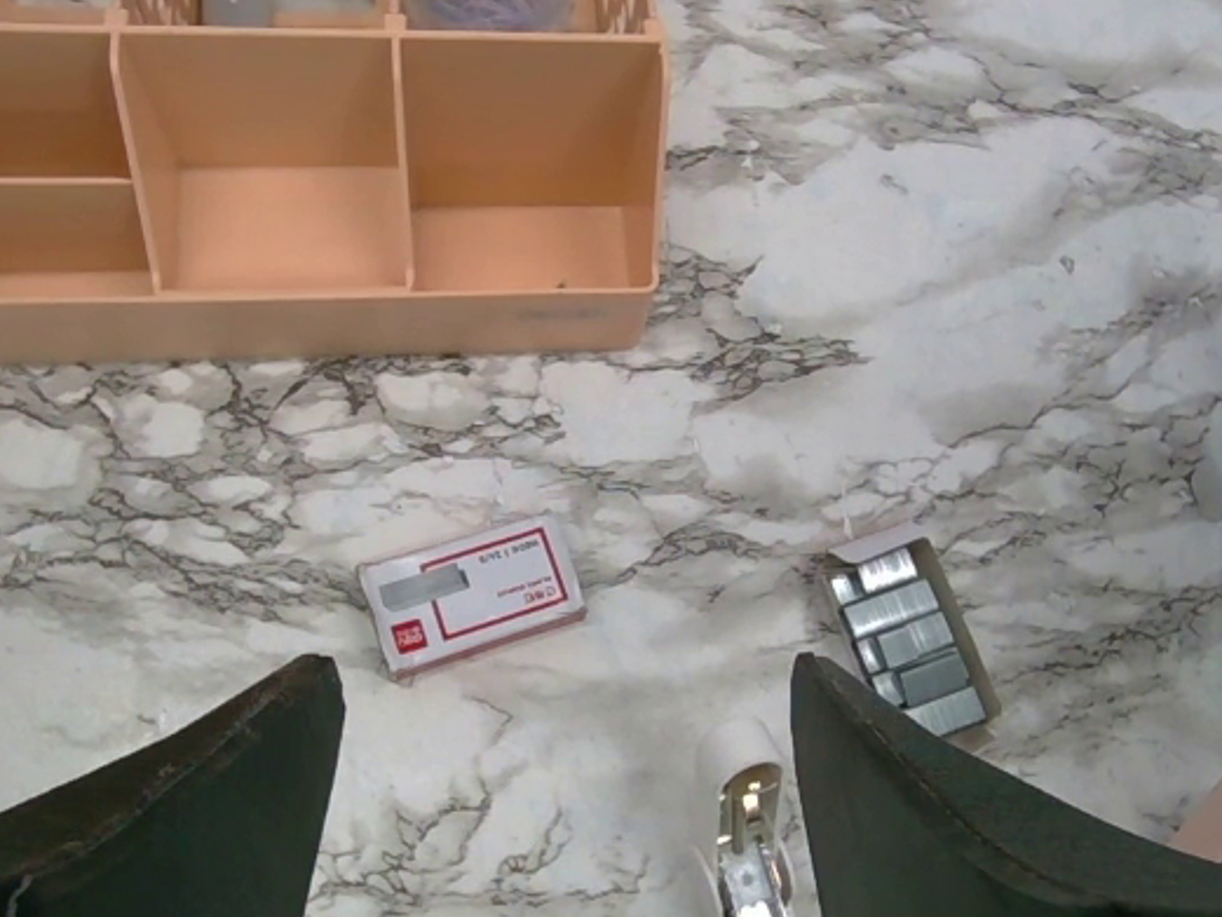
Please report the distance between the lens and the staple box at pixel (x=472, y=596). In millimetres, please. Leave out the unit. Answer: 333
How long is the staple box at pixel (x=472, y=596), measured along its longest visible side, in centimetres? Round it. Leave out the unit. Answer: 7
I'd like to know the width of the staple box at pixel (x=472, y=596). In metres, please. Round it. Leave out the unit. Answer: 0.04
